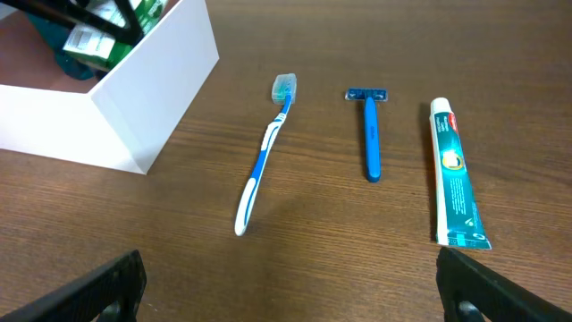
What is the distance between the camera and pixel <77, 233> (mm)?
234 mm.
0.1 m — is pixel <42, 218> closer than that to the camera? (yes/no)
No.
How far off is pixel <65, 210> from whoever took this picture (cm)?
24.8 cm.
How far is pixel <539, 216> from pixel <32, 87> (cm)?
52.3 cm.
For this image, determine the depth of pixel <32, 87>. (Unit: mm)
339 mm.
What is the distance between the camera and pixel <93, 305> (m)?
0.071 m.
